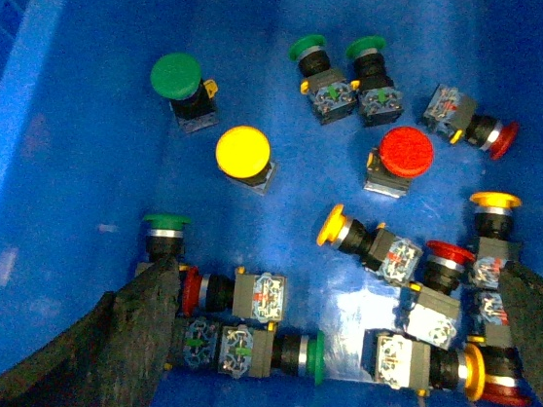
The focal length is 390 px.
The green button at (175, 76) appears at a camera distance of 28.5 centimeters.
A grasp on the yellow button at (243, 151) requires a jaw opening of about 3.9 centimeters.
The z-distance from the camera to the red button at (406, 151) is 27.5 centimeters.
